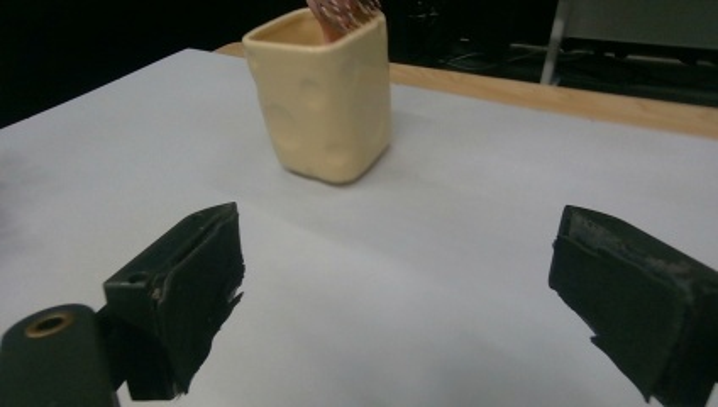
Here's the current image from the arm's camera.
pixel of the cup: x=325, y=97
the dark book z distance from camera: Not in the image
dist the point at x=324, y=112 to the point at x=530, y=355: 0.19 meters
